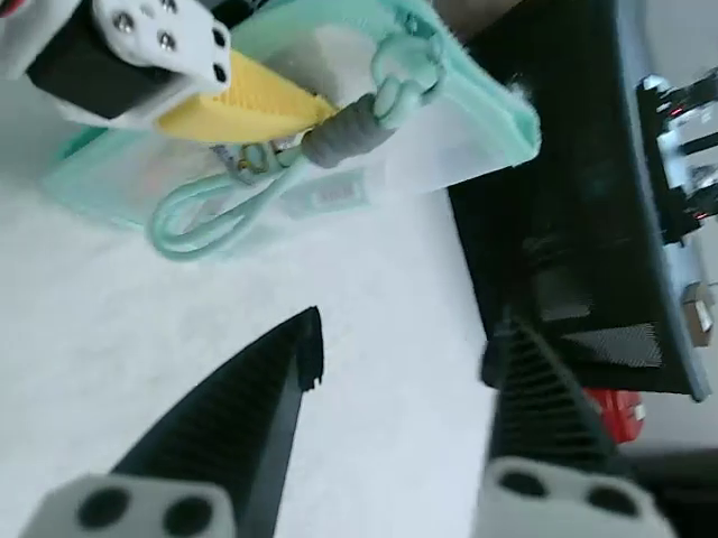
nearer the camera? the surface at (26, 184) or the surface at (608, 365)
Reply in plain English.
The surface at (26, 184) is closest.
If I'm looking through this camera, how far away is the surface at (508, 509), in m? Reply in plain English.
The camera is 0.074m from the surface at (508, 509).
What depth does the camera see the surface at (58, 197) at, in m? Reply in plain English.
About 0.264m.
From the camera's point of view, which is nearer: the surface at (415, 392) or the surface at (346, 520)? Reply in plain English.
I'd say the surface at (346, 520).
